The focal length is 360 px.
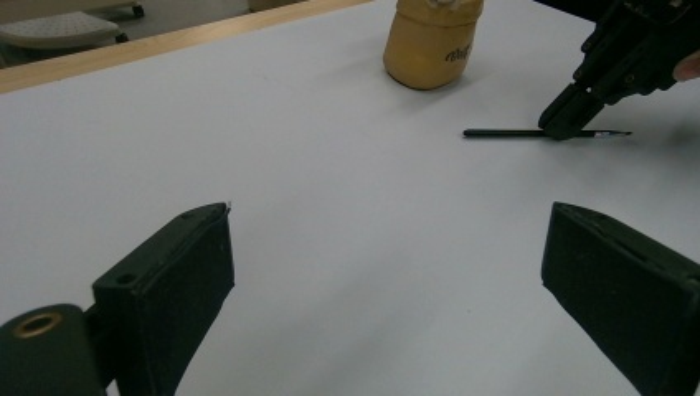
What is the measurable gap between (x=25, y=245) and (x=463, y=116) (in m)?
0.32

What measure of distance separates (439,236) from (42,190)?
0.843ft

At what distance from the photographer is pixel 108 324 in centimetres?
6.1

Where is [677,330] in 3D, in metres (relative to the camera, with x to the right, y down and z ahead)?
(0.056, 0.023, 0.061)

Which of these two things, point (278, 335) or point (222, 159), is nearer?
point (278, 335)

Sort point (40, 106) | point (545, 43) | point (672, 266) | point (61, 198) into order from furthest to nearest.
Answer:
1. point (545, 43)
2. point (40, 106)
3. point (61, 198)
4. point (672, 266)

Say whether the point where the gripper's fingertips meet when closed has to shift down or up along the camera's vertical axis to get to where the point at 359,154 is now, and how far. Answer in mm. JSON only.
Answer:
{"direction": "up", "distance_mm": 40}

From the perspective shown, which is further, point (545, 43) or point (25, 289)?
point (545, 43)

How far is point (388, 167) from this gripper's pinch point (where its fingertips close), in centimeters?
15.5

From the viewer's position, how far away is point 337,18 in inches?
17.63

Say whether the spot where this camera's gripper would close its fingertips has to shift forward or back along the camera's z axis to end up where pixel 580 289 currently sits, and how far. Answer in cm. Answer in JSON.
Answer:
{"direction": "back", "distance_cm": 3.1}

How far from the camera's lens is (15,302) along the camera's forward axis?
179 millimetres

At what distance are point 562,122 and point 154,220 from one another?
30.6 cm

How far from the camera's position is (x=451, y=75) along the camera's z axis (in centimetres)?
33.4

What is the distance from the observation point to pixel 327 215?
0.23m

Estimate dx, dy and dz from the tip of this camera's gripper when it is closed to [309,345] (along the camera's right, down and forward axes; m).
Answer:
(-0.030, 0.064, 0.060)

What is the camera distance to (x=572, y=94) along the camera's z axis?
28.2cm

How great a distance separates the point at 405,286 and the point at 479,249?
5.5 cm

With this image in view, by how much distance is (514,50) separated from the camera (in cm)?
41.3

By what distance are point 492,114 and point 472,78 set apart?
0.06m

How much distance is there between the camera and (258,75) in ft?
1.13

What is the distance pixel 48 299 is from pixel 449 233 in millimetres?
223

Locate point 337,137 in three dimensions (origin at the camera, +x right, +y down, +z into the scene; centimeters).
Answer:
(-1.0, -4.8, 28.4)

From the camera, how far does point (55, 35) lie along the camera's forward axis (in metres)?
1.42

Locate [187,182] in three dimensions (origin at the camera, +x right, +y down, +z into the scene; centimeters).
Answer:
(-11.1, -1.1, 24.3)

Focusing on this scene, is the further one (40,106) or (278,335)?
(40,106)

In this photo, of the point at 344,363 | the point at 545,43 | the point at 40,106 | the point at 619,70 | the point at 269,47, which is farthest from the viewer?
the point at 545,43
